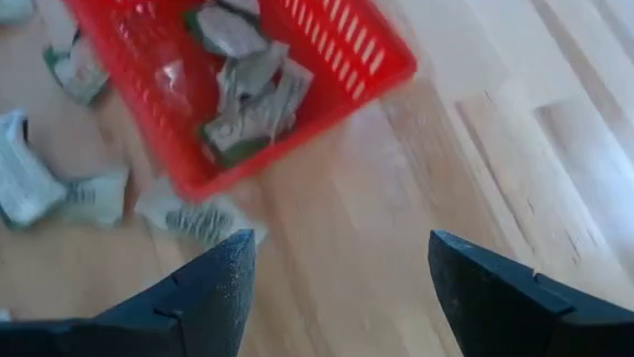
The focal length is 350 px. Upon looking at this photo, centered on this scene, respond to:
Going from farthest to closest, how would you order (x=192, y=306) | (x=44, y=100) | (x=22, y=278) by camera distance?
(x=44, y=100), (x=22, y=278), (x=192, y=306)

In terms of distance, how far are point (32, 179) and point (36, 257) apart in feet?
0.12

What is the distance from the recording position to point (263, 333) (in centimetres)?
17.1

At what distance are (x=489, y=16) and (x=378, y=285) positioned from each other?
191 millimetres

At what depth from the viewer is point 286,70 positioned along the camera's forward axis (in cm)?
19.3

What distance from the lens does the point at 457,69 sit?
22.3 cm

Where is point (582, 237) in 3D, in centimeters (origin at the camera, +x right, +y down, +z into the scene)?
(15.3, 3.4, 20.2)

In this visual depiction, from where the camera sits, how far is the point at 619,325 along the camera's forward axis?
4.8 centimetres

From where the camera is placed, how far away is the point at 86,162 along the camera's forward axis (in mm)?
182

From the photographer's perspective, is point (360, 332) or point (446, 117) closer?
point (360, 332)

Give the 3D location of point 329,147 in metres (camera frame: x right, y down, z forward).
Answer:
(0.007, -0.017, 0.200)

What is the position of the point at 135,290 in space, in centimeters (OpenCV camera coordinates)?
(-8.8, 5.5, 16.9)

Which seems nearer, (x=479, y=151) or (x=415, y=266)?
(x=415, y=266)

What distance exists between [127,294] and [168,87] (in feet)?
0.36

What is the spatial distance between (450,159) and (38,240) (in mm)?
221

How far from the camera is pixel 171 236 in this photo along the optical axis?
0.18m

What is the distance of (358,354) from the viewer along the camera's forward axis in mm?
173

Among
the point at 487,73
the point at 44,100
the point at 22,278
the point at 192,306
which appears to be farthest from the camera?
the point at 487,73

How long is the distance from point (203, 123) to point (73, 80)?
7.6cm

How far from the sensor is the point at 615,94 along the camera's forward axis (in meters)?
0.23

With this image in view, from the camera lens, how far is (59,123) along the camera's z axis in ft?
0.61

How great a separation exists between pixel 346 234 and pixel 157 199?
0.328ft
